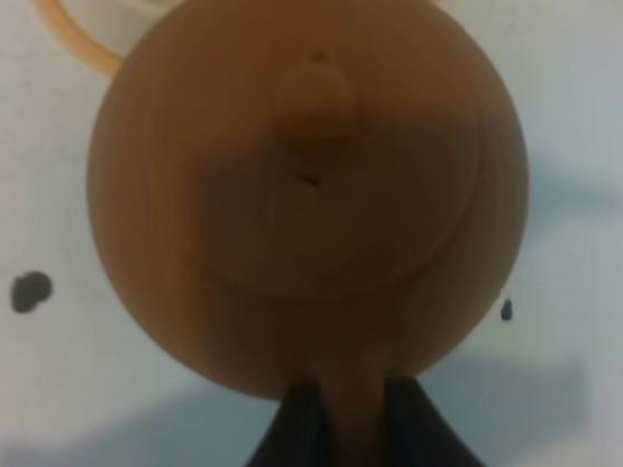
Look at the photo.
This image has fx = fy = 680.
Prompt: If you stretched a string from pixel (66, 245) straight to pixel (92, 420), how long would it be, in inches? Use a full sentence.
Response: The distance separating pixel (66, 245) and pixel (92, 420) is roughly 2 inches.

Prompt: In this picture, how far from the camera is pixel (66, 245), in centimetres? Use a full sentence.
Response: Relative to the camera, pixel (66, 245) sits at a depth of 19 centimetres.

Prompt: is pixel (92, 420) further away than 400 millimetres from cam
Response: nope

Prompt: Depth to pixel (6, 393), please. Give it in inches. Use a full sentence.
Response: The distance from the camera to pixel (6, 393) is 7 inches.

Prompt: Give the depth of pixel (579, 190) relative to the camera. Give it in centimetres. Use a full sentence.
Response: The depth of pixel (579, 190) is 27 centimetres.

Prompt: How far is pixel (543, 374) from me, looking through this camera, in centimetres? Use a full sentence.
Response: Relative to the camera, pixel (543, 374) sits at a depth of 25 centimetres.

